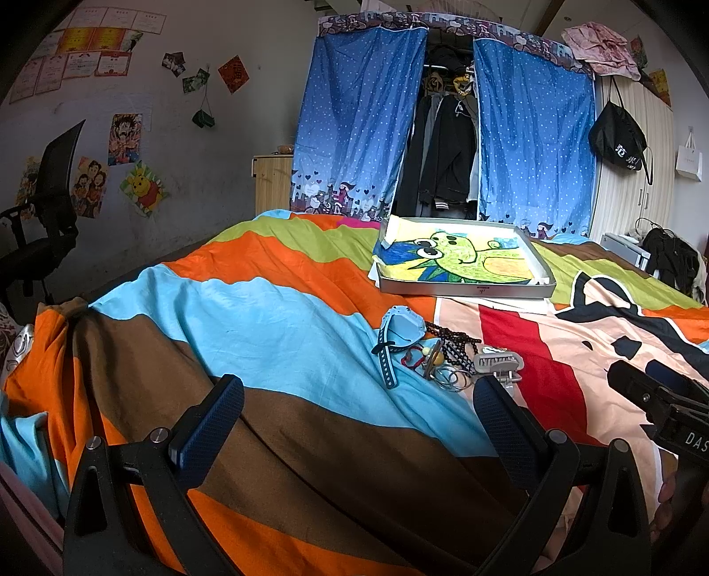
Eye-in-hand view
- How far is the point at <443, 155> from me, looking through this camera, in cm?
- 115.7 cm.
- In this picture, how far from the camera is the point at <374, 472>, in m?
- 0.176 m.
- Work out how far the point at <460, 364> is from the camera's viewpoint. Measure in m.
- 0.318 m.
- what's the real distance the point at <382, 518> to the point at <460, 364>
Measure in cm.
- 22.0 cm.
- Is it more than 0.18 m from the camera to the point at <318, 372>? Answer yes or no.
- Yes.
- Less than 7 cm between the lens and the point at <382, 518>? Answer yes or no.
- No.
